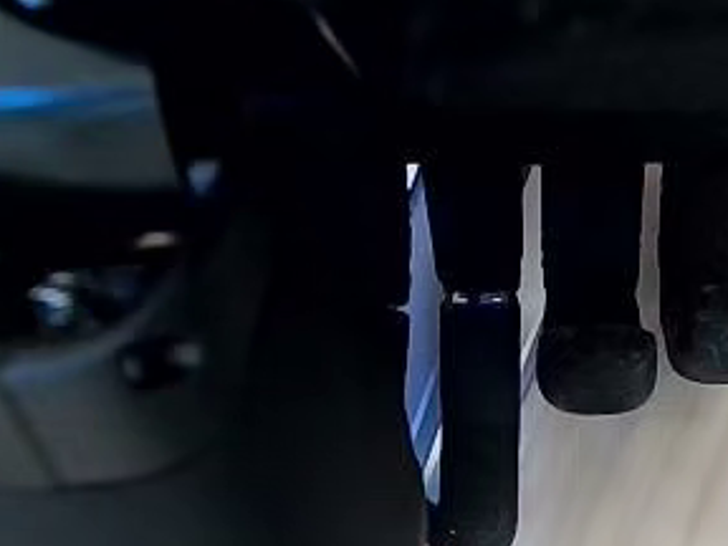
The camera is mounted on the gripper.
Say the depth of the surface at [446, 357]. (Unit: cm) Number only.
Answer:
12.9
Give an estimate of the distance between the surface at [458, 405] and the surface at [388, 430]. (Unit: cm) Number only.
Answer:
5.7
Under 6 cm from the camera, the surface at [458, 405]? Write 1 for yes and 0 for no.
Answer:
0
